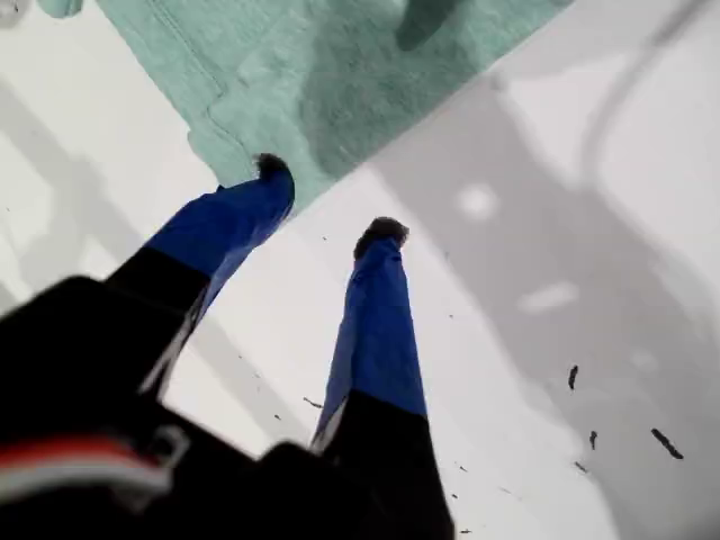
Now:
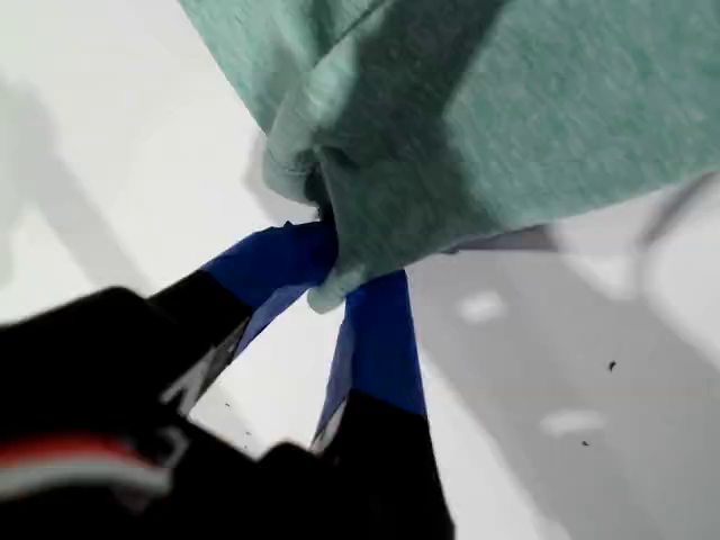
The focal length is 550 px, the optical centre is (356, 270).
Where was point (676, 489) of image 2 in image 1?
[519, 323]
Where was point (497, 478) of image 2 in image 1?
[424, 356]
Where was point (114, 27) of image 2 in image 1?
[145, 95]
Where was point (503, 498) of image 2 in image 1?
[432, 373]
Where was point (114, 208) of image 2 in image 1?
[155, 218]
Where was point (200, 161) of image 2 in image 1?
[202, 168]
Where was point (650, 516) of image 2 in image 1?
[516, 353]
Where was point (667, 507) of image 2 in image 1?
[522, 341]
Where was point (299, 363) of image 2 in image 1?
[286, 304]
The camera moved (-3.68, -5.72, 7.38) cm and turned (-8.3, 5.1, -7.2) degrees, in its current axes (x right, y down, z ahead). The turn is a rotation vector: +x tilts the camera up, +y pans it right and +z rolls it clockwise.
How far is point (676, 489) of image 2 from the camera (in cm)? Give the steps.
Same point in image 1: (519, 323)
Lens distortion: small
Without the rotation = (519, 323) rotated by (8.3, -5.1, 7.2) degrees = (464, 259)
Shift in y = 259 − 489 = -230 px
Pixels from centre = 259 − 270 = -11 px
Depth = (focal length × move down − pixels from centre × move ahead) / shift = (550 × (-5.72) − (-11) × 7.38) / (-230) = (-3146 − (-81.18)) / (-230) = -3064.82 / (-230) = 13.3 cm
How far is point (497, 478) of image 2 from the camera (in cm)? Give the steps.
Same point in image 1: (424, 356)
Lens distortion: small
Without the rotation = (424, 356) rotated by (8.3, -5.1, 7.2) degrees = (368, 280)
Shift in y = 280 − 478 = -198 px
Pixels from centre = 280 − 270 = 10 px
Depth = (focal length × move down − pixels from centre × move ahead) / shift = (550 × (-5.72) − 10 × 7.38) / (-198) = (-3146 − 73.8) / (-198) = -3219.8 / (-198) = 16.3 cm
